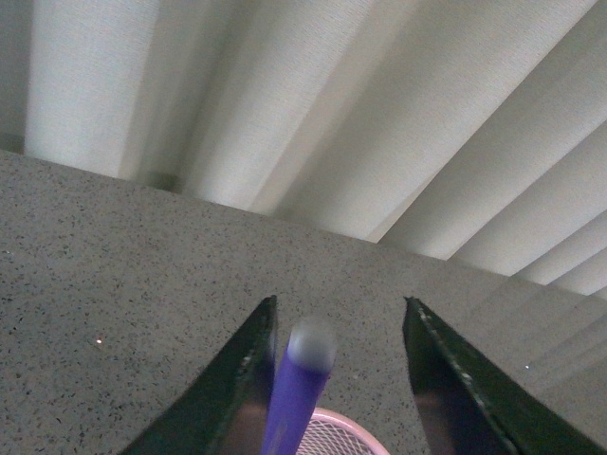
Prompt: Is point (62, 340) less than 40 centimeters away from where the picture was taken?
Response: Yes.

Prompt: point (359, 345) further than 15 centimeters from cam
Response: Yes.

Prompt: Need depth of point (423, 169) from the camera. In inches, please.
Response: 15.7 inches.

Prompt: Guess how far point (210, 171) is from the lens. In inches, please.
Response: 14.8 inches.

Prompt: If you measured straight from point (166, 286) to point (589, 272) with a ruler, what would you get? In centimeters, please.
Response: 79.7 centimeters.

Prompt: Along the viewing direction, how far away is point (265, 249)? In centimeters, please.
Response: 36.6 centimeters.

